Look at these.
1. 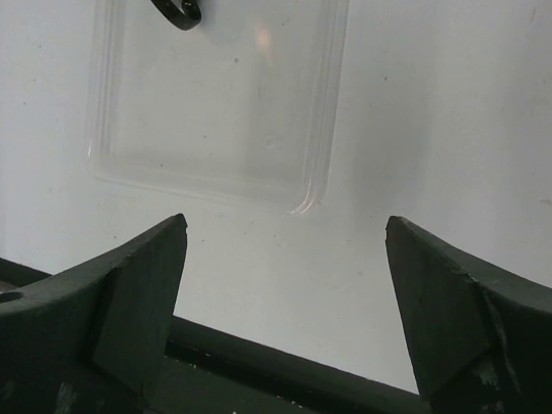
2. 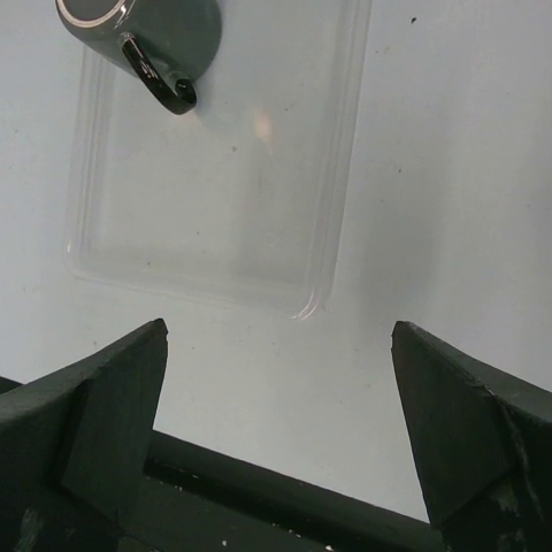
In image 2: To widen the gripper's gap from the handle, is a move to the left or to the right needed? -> right
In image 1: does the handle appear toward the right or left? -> left
